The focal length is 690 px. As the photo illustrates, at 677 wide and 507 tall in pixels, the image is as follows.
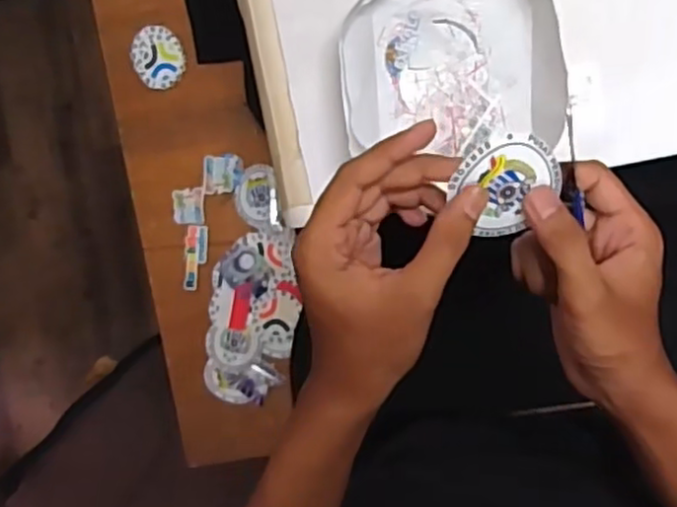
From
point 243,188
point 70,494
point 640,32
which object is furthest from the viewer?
point 70,494

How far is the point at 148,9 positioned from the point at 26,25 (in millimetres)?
1042

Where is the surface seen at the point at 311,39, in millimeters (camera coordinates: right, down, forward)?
(-22, -175, 563)

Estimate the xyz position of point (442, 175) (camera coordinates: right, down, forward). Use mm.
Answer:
(54, -41, 355)

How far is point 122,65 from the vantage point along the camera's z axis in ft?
2.499

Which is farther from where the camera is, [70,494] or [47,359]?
[47,359]

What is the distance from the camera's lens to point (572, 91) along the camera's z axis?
53.1cm

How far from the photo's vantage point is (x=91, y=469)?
42.04 inches

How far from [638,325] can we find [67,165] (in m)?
1.523

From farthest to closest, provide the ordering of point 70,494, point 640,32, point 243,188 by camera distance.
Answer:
point 70,494, point 243,188, point 640,32

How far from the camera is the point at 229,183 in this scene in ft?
2.450

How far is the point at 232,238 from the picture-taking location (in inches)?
29.52

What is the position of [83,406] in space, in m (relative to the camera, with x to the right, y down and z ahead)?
(-0.393, 0.236, 1.061)

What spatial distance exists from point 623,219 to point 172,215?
20.18 inches

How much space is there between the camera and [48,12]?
1610 mm

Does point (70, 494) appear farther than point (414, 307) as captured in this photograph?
Yes

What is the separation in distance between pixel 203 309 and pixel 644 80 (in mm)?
490

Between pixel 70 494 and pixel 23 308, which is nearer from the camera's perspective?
pixel 70 494

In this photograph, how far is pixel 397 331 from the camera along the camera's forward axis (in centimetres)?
35.4

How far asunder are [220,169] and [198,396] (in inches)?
9.84

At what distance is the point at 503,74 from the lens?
1.758 ft

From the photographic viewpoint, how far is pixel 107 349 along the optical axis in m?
1.675

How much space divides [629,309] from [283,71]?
33.7cm
